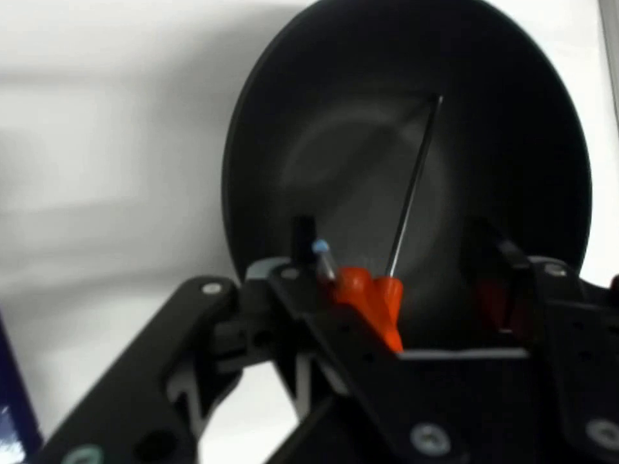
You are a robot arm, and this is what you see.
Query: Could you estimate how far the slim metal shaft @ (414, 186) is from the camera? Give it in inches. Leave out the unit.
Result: 10.9
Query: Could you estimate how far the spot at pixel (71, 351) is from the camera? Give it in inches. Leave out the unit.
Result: 8.3
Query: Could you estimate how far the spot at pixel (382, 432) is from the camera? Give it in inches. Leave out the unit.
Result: 2.7
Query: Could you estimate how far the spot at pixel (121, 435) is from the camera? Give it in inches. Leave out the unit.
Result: 2.9
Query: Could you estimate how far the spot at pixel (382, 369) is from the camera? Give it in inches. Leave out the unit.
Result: 3.2
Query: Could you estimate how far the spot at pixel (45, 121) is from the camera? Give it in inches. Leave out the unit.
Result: 8.6
